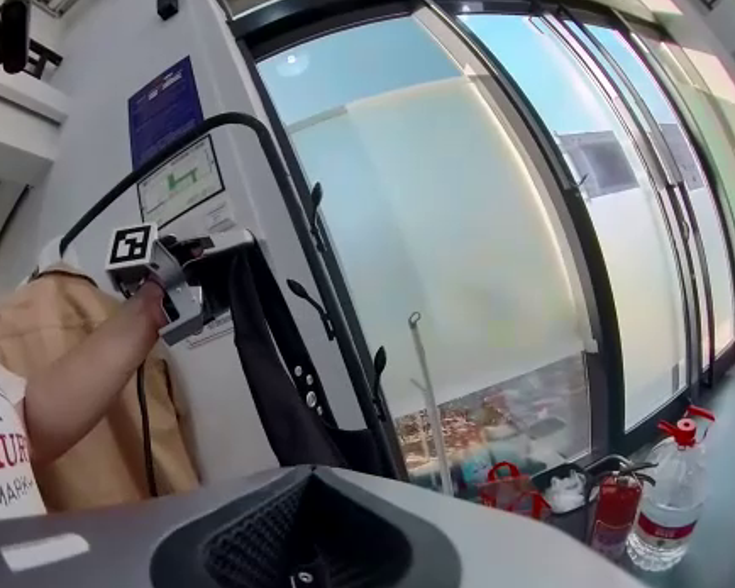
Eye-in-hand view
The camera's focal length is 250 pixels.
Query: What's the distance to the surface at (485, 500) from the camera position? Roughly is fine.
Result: The depth is 0.72 meters.
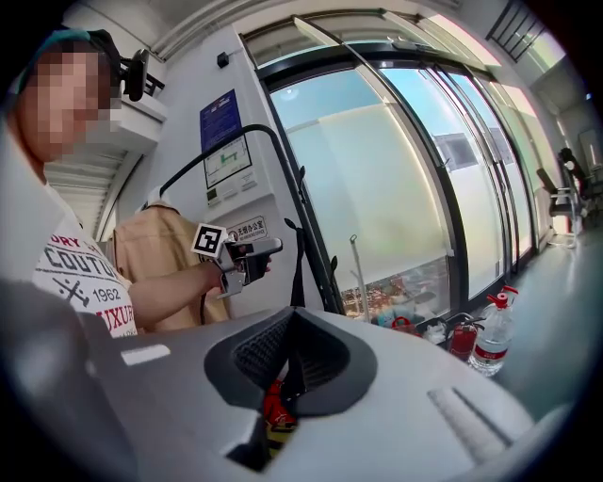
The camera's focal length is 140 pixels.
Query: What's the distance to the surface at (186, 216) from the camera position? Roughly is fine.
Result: The depth is 0.73 meters.
